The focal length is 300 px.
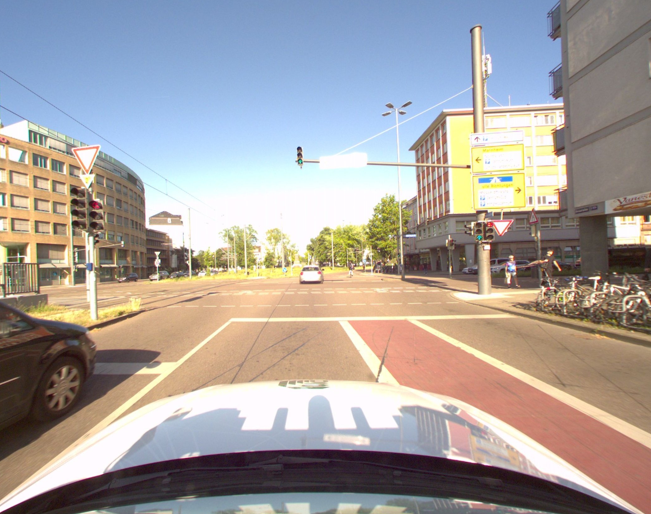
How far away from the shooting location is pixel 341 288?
693 inches

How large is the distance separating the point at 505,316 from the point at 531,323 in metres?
0.92

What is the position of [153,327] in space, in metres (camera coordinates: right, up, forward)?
(-4.31, -1.74, 7.19)

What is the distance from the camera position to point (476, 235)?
44603 mm

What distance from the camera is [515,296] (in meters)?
12.3

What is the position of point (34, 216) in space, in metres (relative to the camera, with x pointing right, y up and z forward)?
(-45.49, 6.22, 43.80)

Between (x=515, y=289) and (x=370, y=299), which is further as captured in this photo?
(x=515, y=289)

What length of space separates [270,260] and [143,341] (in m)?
53.8

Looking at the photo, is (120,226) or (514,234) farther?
(120,226)

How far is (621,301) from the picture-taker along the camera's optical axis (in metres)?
6.95

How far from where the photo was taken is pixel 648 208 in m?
13.1

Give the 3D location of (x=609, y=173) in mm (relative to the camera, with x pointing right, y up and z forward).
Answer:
(10736, 3118, 12722)

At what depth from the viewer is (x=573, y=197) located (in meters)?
14.4

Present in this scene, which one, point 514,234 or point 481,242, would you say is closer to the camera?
point 514,234

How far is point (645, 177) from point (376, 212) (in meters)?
56.4

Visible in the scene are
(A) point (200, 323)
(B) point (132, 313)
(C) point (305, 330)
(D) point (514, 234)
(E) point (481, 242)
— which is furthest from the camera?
(E) point (481, 242)

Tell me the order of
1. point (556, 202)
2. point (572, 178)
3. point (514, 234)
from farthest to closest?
1. point (514, 234)
2. point (556, 202)
3. point (572, 178)

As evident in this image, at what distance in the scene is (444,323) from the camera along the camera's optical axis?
7.81 meters

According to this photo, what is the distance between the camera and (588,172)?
13.5 metres

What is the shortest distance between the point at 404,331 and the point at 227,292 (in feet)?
40.0

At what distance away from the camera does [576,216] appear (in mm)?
14514

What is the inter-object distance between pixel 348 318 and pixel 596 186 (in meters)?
12.0

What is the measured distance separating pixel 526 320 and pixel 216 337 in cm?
773
